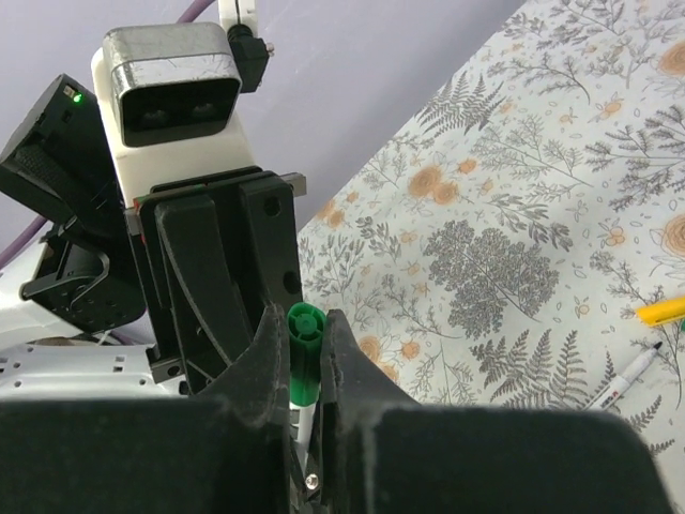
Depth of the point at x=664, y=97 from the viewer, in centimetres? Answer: Somewhere near 42.8cm.
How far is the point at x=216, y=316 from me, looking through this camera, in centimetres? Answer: It's 17.7cm away.
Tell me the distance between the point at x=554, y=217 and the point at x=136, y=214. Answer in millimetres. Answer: That's roughly 381mm.
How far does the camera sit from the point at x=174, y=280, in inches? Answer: Around 7.2in.
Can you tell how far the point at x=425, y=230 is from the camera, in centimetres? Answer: Around 53.6cm.
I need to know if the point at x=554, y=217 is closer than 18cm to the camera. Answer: nope
